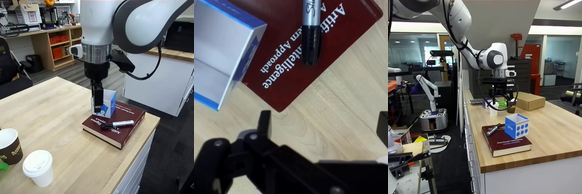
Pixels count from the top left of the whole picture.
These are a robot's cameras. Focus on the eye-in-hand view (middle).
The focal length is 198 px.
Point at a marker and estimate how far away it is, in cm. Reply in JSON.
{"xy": [311, 35], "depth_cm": 23.7}
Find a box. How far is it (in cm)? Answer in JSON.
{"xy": [216, 40], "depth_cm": 26.1}
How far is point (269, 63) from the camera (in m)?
0.27
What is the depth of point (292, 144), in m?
0.37
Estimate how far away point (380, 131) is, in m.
0.16
